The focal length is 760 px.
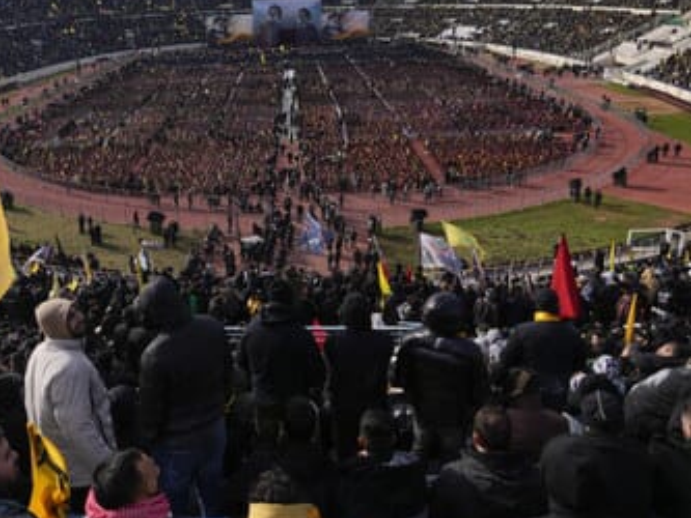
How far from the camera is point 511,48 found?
7999cm

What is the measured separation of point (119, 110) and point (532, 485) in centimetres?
5485

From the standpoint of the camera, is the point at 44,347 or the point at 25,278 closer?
the point at 44,347

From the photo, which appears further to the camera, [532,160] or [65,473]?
[532,160]

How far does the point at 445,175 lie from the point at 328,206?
793cm

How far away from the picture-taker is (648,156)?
40391mm

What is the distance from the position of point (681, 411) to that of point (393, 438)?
1.94 m

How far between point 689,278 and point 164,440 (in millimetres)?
10859

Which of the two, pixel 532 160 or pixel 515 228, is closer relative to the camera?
pixel 515 228

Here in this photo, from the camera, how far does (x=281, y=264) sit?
25903mm

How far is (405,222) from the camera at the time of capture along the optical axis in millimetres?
30818

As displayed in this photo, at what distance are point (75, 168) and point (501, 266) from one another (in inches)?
925

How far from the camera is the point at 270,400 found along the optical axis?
560cm

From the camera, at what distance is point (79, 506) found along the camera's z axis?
5.09 metres

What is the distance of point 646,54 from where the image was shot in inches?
2559

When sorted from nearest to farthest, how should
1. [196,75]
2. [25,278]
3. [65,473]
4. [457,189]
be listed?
1. [65,473]
2. [25,278]
3. [457,189]
4. [196,75]

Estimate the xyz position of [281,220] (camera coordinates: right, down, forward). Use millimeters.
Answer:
(-2424, -1442, 27925)

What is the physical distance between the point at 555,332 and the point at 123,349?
13.8ft

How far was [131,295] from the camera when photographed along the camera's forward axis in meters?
13.5

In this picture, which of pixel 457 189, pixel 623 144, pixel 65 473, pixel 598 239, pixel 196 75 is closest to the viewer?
pixel 65 473

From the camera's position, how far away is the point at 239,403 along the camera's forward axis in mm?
6282

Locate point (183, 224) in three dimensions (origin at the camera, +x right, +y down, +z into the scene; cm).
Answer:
(-674, -143, 3082)

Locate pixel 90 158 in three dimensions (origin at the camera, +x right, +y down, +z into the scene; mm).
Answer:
(-13993, -5508, 39773)
